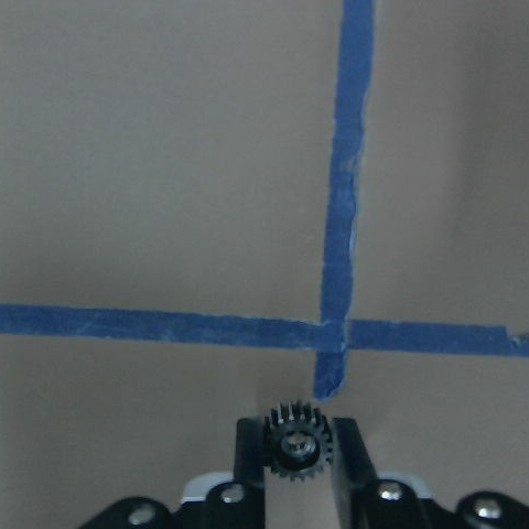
The camera's distance to the gear comes out to 14.8cm.
The real width of the gear is roughly 1.9cm.
